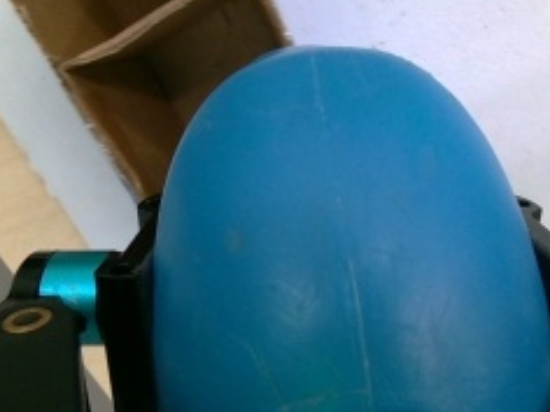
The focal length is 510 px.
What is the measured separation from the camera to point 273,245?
7.2 centimetres

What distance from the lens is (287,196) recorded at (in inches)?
2.95

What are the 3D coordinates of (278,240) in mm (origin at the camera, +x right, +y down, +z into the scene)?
(1, 5, 72)

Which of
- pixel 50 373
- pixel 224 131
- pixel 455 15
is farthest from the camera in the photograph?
pixel 455 15

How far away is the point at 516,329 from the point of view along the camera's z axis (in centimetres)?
7.2

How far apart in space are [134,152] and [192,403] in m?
0.21

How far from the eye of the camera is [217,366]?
70 mm

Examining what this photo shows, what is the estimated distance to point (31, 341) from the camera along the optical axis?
0.07 meters

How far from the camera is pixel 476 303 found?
0.232 feet

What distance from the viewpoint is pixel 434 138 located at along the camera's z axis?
0.08 metres

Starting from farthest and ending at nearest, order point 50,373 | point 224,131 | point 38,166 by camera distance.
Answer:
point 38,166 → point 224,131 → point 50,373

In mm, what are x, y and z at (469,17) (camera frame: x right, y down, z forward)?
(145, -141, 374)

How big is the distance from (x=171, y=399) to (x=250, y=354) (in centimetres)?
1.6

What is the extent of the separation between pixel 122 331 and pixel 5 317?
0.02 meters

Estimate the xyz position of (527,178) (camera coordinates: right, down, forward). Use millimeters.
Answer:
(208, -23, 409)

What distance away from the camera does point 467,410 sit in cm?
6.5

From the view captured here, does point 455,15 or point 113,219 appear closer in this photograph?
point 455,15

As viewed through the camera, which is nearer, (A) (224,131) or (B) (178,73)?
(A) (224,131)

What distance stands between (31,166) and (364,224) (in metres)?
0.41

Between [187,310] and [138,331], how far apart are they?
0.01 metres

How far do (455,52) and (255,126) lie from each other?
1.133 feet

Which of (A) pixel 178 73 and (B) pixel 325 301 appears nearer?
(B) pixel 325 301

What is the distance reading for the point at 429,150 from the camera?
0.08 metres
